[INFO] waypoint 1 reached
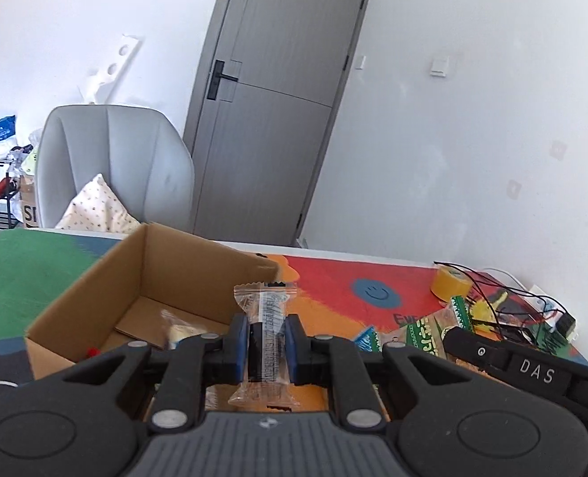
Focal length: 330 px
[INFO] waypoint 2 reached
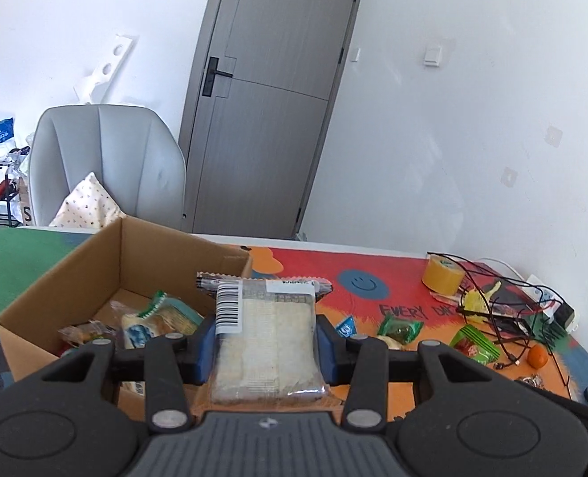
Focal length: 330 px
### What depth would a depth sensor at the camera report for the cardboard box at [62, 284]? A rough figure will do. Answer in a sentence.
The distance from the camera to the cardboard box at [62, 284] is 0.2 m.

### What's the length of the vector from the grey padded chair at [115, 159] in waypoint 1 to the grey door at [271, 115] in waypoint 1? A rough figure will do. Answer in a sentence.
In the real scene, the grey padded chair at [115, 159] in waypoint 1 and the grey door at [271, 115] in waypoint 1 are separated by 1.2 m, point to point.

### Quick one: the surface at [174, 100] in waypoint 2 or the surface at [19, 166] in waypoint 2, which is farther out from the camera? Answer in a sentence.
Of the surface at [19, 166] in waypoint 2 and the surface at [174, 100] in waypoint 2, the one sitting further away is the surface at [174, 100] in waypoint 2.

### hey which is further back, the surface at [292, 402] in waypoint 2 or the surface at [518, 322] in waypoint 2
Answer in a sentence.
For the surface at [292, 402] in waypoint 2 versus the surface at [518, 322] in waypoint 2, the deeper object is the surface at [518, 322] in waypoint 2.

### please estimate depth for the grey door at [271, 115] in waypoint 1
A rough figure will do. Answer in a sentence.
The camera is separated from the grey door at [271, 115] in waypoint 1 by 1.8 m.

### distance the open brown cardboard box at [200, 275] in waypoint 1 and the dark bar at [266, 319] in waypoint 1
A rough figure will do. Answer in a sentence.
The actual distance between the open brown cardboard box at [200, 275] in waypoint 1 and the dark bar at [266, 319] in waypoint 1 is close to 0.2 m.

